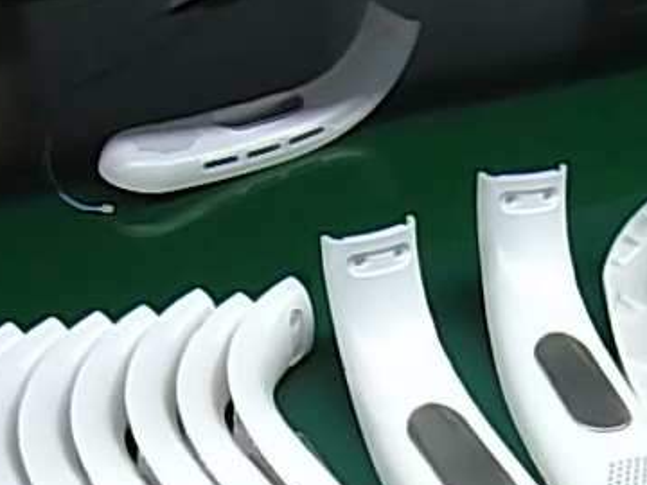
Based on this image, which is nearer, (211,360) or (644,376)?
(211,360)

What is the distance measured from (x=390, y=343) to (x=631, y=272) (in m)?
0.147

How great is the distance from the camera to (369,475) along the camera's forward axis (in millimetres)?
396

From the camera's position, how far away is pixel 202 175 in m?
0.566

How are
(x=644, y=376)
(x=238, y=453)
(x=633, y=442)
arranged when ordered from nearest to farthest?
(x=238, y=453)
(x=633, y=442)
(x=644, y=376)

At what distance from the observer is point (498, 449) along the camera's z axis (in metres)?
0.385

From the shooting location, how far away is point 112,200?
1.850 feet

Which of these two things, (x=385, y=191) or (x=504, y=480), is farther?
(x=385, y=191)

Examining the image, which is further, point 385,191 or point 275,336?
point 385,191

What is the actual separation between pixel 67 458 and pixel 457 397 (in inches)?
6.13

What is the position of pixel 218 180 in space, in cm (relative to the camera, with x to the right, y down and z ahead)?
(-5.8, -3.4, 57.3)

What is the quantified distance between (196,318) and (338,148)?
0.810ft

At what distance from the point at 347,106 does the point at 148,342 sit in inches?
10.41

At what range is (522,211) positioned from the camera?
18.22 inches

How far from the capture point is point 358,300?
42.1 centimetres

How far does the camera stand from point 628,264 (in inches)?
19.71

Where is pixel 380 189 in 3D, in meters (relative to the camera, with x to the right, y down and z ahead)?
(0.036, -0.033, 0.656)

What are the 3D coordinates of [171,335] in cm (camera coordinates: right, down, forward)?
(-5.8, 3.6, 39.7)

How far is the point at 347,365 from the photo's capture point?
423 mm

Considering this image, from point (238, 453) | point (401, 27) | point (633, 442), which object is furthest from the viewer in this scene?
point (401, 27)

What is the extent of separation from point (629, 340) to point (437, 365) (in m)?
0.096

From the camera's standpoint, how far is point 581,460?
382mm

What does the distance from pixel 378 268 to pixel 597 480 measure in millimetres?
121
